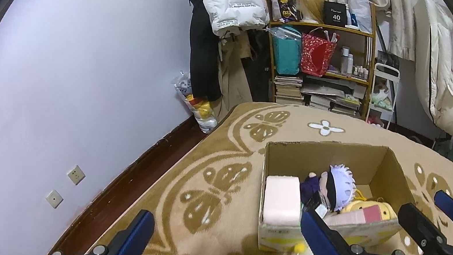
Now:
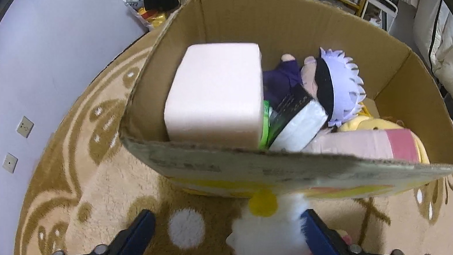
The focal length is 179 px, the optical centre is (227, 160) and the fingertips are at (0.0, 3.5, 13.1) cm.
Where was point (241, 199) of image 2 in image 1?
[286, 253]
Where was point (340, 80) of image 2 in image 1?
[340, 185]
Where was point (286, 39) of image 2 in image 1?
[312, 162]
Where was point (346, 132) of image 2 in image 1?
[342, 213]
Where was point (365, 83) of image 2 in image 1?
[357, 180]
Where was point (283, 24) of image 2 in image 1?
[310, 156]
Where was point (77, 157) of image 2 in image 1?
[171, 224]
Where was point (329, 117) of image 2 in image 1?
[334, 206]
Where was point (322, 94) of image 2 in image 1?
[330, 195]
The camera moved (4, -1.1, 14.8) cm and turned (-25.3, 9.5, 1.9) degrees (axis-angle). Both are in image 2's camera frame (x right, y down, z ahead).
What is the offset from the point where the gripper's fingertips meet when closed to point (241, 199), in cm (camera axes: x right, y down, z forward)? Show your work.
Match in image 1: (286, 253)
Lens distortion: too large to triangulate
Depth ≈ 15.0 cm
Right of the camera ≈ 1.1 cm
Down from the camera ≈ 3.4 cm
From the fingertips = (right, down, depth) - fingertips = (1.1, 3.4, 15.0) - (0.0, 3.5, 13.1) = (1.1, -0.1, 1.9) cm
Between the fingers? no
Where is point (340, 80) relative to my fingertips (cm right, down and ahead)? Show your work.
Match in image 1: (340, 185)
Lens distortion: large, but it mostly cancels out here
Without the rotation = (340, 185) rotated by (25.3, -9.5, -1.9) degrees = (305, 102)
Parallax in x = 305 - 340 = -35 px
Pixels from centre = 305 - 227 = 78 px
Depth = (focal length * move right - pixels from centre * move ahead) / parallax = (179 * 4 - 78 * 14.8) / (-35) = (716 - 1154.4) / (-35) = -438.4 / (-35) = 12.5 cm
Right of the camera ≈ 10.1 cm
Down from the camera ≈ -7.2 cm
From the fingertips = (right, down, depth) - fingertips = (10.1, -7.2, 12.5) - (0.0, 3.5, 13.1) = (10.1, -10.7, -0.6) cm
Between the fingers? no
